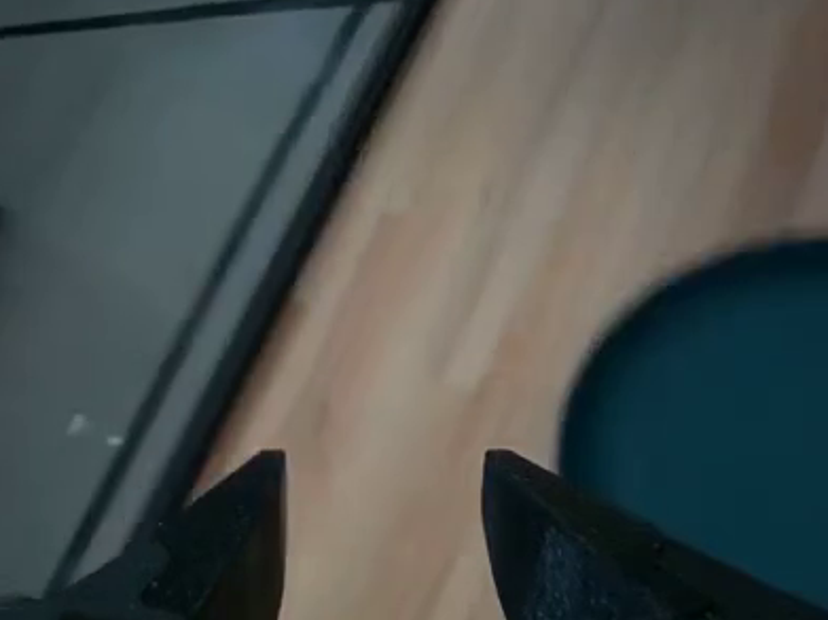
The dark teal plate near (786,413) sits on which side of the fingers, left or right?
Relative to the end effector, the dark teal plate falls on the right.
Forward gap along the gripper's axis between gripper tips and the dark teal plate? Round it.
Along where the gripper points, the separation between its tips and the dark teal plate is 17 cm.
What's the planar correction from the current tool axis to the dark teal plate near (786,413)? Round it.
To center the dark teal plate near (786,413) on the tool axis, the gripper moves 18 cm to the right and 6 cm down.
